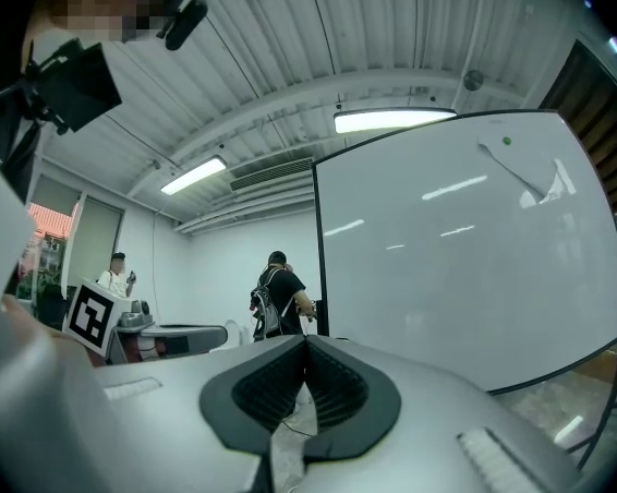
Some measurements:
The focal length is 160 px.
**Question:** Could you tell me how far apart point (250, 280) and point (400, 275) really are (m)? Tell me briefly.
**Answer:** They're about 2.85 m apart.

**Question:** Could you tell me how far apart point (246, 160) and point (196, 132) really are (m)? Tell me briefly.
**Answer:** They're about 0.68 m apart.

**Question:** Could you tell me how far apart point (281, 383) and point (354, 333) really are (m)? Tell me briefly.
**Answer:** They're about 0.46 m apart.

**Question:** When you look at this photo, can you tell me which of the two, point (354, 333) or point (204, 201), is positioned farther away from the camera that took it? Tell me briefly.
**Answer:** Point (204, 201).

**Question:** Give me the range from the camera to point (400, 275). Answer in m. Tell me briefly.
**Answer:** Looks like 0.43 m.

**Question:** Is distance camera to point (196, 132) smaller than 0.8 m? (yes/no)
**Answer:** No

